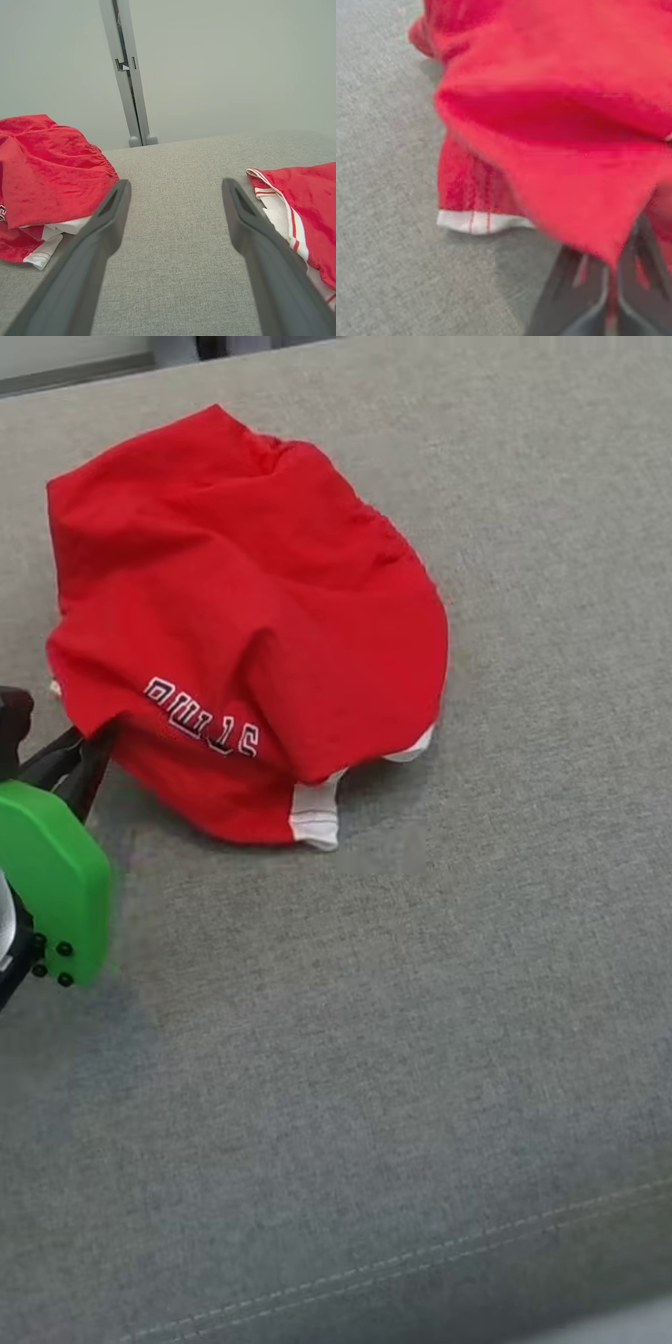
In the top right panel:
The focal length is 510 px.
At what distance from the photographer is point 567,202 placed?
9.1cm

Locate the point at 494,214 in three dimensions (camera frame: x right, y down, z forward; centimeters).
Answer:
(-0.3, 1.6, 18.1)

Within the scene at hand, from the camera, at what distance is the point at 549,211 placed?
9.0cm

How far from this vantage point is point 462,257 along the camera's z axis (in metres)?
0.178

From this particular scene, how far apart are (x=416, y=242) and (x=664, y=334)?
0.129 m

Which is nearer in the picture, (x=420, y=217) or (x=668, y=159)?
(x=668, y=159)

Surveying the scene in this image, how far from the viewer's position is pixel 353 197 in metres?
0.202

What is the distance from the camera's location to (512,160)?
0.101 metres

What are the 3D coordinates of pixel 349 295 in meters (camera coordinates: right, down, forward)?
(-0.051, 0.042, 0.175)

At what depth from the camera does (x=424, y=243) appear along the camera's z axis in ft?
0.604

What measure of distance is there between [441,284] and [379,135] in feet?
0.256

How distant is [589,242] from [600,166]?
1.9cm

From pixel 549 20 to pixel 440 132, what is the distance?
0.116 metres

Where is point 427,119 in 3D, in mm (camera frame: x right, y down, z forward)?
(-32, -21, 224)

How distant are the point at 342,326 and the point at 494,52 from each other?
10.7 cm

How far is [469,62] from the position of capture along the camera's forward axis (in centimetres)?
11.3

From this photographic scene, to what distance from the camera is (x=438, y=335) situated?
0.162m

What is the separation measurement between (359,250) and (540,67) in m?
0.112

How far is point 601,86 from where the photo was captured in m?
0.096
